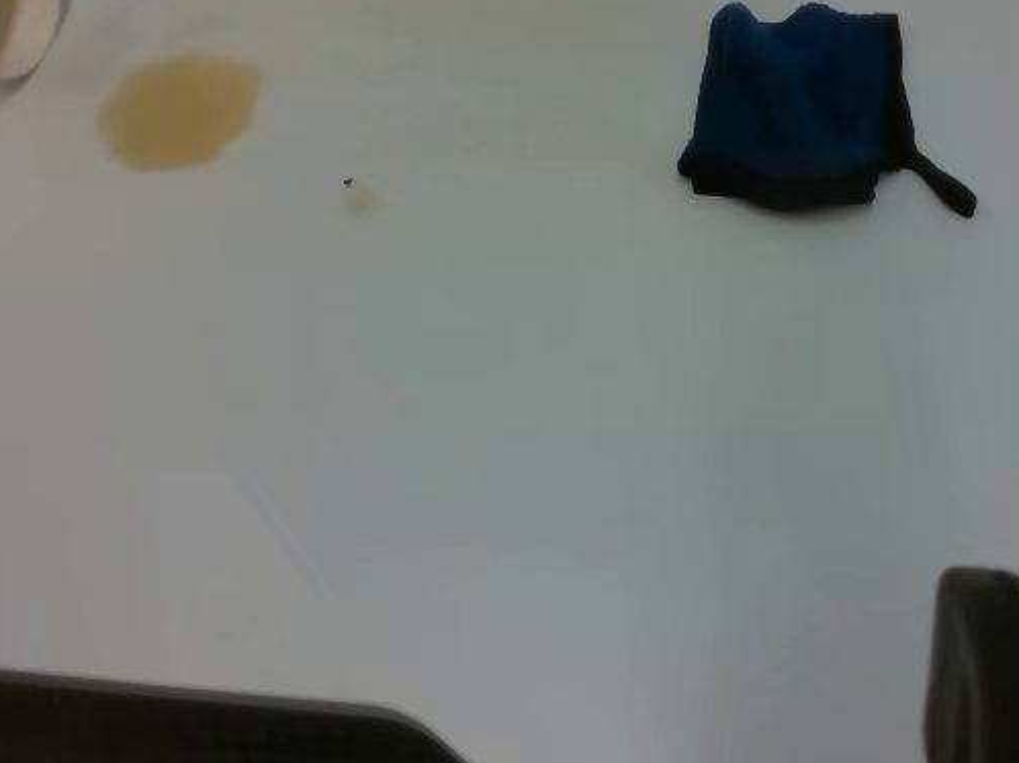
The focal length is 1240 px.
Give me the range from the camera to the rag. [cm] 59.7
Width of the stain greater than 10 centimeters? no
